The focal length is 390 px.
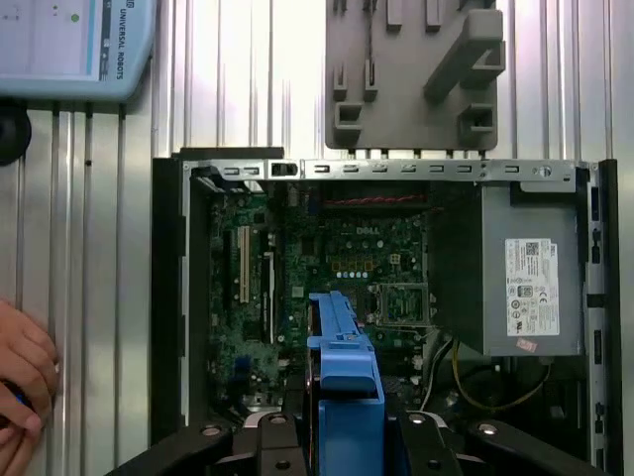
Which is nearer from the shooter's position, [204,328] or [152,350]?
[152,350]

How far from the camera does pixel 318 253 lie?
17.86 inches

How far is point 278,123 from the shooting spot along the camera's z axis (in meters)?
0.48

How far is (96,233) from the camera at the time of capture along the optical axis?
0.47m

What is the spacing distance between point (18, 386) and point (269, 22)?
50.8cm

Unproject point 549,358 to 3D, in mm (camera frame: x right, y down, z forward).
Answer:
(223, 110, 369)

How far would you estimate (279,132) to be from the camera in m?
0.48

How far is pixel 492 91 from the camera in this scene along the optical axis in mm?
475

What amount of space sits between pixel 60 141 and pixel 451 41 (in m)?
0.49

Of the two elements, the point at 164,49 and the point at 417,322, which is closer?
the point at 417,322

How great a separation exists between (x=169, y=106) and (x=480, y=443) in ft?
1.59

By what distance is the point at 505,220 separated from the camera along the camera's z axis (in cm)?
31.6

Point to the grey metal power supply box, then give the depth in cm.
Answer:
[530, 288], 31.5 cm

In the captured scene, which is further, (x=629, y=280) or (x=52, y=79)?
(x=629, y=280)

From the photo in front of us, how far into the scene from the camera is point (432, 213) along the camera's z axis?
0.44 metres

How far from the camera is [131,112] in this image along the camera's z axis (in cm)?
47.6

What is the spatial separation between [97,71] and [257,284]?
0.30 meters

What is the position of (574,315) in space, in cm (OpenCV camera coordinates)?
(20.9, 5.9, 31.3)
